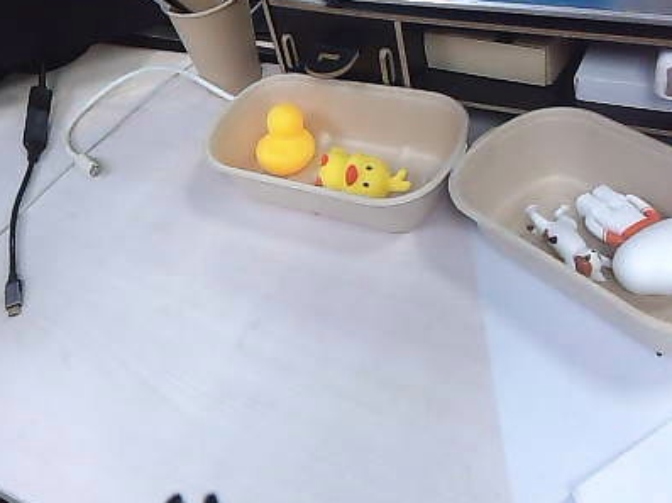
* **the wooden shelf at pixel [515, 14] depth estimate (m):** 0.479
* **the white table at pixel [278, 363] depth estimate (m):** 0.477
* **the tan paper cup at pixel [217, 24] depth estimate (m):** 0.609
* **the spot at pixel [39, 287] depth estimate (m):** 0.558
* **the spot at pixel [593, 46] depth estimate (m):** 0.519
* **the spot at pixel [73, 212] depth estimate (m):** 0.608
